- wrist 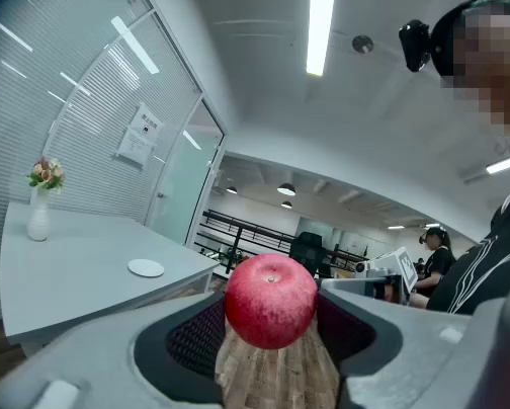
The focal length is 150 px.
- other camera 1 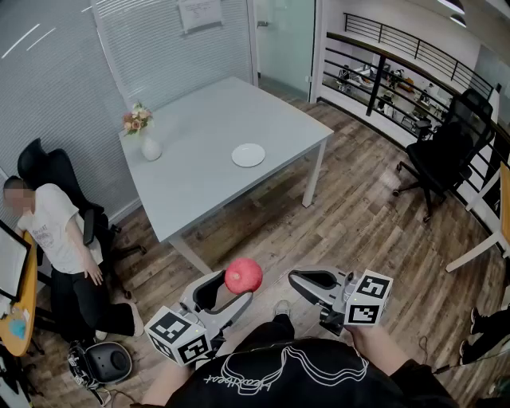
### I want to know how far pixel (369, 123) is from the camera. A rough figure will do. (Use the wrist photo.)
2.3m.

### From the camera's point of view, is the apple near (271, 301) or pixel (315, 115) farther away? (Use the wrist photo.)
Pixel (315, 115).

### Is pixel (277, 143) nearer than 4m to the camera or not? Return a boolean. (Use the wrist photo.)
True

